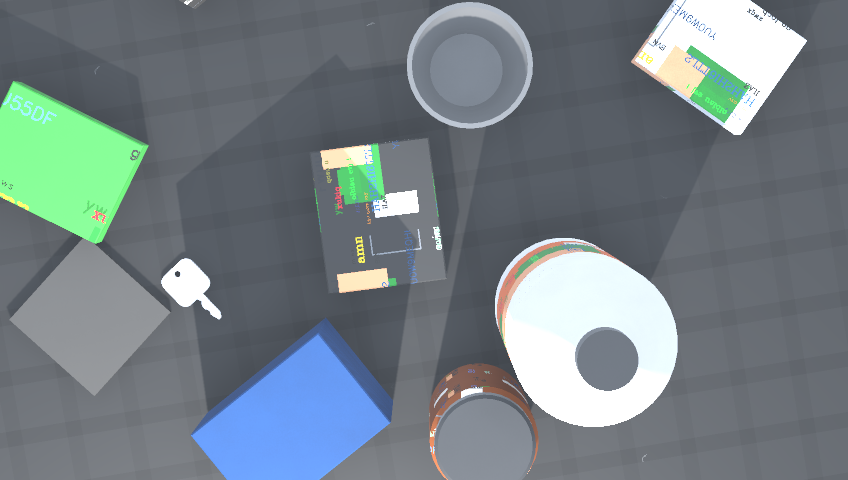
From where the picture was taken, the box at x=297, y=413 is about 121 cm away.
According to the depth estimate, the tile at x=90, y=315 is 130 cm from the camera.
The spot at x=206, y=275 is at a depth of 131 cm.
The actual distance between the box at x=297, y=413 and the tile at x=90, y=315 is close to 17 cm.
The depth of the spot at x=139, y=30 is 130 cm.
